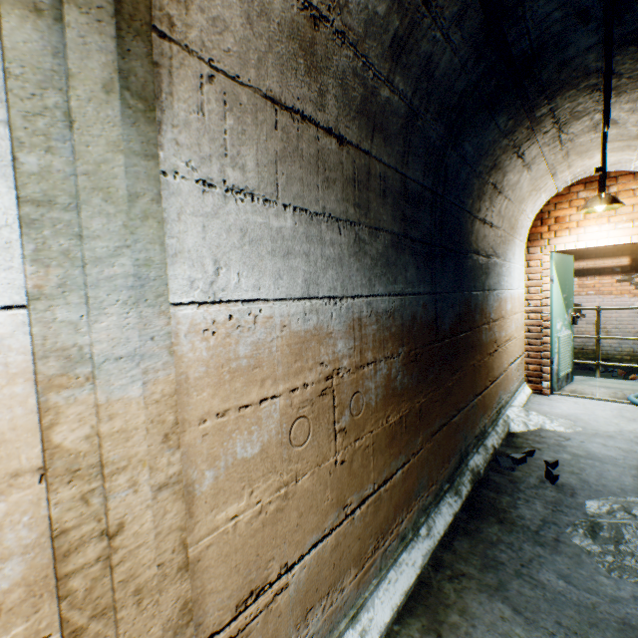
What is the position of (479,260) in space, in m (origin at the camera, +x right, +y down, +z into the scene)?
(1.52, -0.55, 3.01)

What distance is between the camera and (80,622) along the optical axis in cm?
66

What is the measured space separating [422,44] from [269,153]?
1065 mm

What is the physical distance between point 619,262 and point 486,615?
29.8 feet

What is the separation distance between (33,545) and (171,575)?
1.07 feet

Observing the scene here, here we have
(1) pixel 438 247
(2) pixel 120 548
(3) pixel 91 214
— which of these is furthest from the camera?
(1) pixel 438 247

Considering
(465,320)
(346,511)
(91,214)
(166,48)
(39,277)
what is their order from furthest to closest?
(465,320) > (346,511) > (166,48) > (91,214) > (39,277)

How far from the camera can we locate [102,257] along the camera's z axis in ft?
2.17

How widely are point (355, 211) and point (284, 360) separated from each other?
77cm

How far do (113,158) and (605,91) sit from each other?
2751 mm

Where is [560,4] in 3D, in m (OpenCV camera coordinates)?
(1.25, -1.63, 1.65)

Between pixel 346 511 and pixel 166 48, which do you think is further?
pixel 346 511

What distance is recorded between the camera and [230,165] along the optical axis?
964 millimetres

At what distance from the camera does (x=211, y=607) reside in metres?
0.93

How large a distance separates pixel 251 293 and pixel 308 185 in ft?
1.65

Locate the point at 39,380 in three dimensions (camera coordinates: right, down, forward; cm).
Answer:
(-53, 12, 61)

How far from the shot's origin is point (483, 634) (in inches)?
58.6

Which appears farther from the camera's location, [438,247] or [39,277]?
[438,247]

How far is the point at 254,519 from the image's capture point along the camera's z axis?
41.0 inches

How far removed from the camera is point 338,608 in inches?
54.7

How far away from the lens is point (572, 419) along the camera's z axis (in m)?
3.87

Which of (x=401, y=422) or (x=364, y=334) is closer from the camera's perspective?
(x=364, y=334)

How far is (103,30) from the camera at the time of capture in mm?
651
